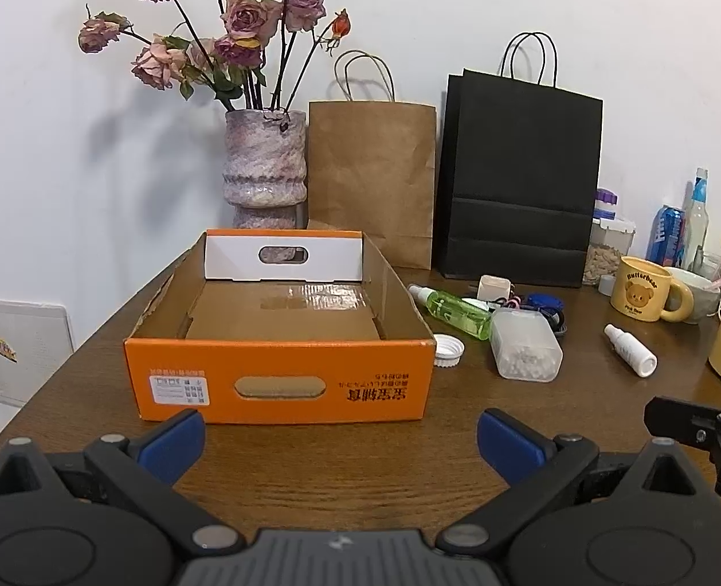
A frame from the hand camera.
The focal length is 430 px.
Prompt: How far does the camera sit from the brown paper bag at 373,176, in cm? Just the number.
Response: 66.4

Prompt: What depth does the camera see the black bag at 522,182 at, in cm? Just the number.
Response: 62.2

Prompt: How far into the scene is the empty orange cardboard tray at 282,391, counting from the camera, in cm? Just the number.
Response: 29.6

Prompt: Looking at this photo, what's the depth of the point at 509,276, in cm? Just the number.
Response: 66.7

